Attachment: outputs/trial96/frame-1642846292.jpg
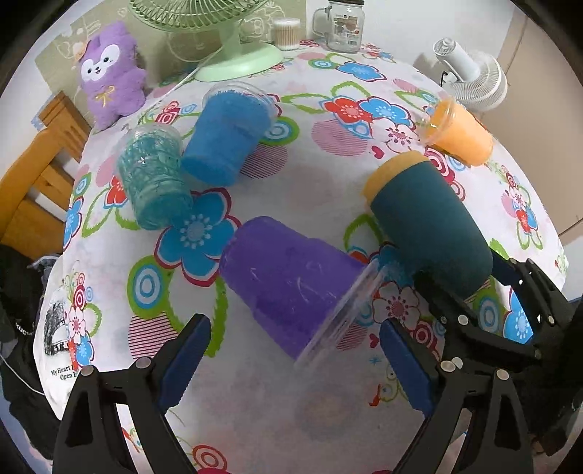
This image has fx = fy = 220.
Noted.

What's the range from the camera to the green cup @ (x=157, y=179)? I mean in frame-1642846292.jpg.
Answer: 141 millimetres
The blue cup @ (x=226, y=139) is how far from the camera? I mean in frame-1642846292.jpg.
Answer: 155 millimetres
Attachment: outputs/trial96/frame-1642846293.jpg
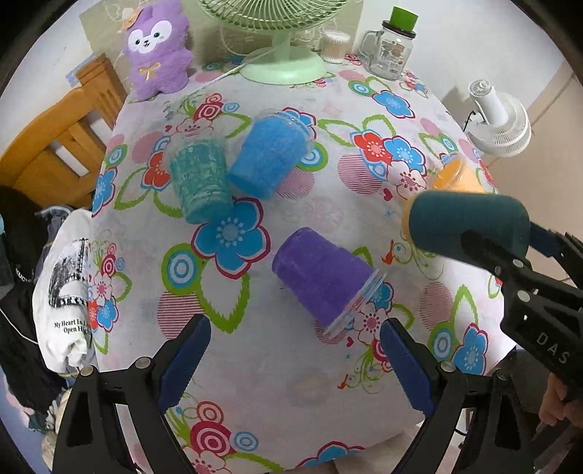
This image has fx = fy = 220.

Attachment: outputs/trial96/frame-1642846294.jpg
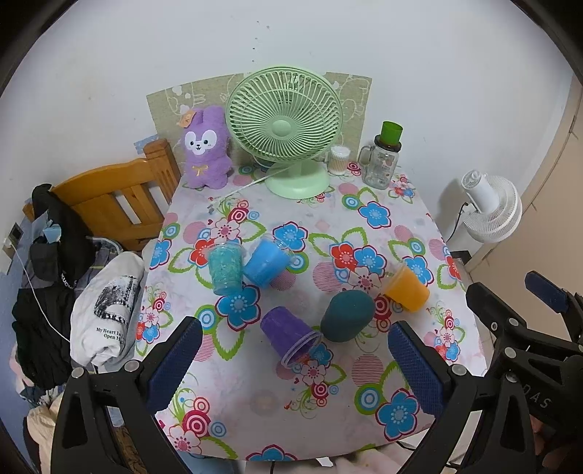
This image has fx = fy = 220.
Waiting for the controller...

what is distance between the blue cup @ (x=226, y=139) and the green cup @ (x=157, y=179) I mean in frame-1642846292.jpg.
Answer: 63 millimetres
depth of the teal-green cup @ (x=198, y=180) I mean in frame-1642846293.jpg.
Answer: 187 millimetres
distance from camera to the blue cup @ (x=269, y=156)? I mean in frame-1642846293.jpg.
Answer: 200 millimetres
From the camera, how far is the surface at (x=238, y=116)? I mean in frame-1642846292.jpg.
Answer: 154 millimetres
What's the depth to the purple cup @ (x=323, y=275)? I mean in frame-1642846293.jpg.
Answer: 168 millimetres
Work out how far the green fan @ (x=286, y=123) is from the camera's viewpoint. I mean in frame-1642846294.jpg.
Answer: 339 millimetres
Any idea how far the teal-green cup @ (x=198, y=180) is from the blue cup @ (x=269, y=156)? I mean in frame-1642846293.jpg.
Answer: 71 millimetres
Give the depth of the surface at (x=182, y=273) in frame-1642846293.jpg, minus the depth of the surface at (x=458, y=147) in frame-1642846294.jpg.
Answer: -368 millimetres
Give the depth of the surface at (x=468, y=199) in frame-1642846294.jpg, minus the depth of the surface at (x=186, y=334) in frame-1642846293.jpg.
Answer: 525 millimetres
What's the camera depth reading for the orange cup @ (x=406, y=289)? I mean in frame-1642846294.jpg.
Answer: 348 millimetres
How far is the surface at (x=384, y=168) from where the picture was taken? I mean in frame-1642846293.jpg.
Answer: 269 millimetres
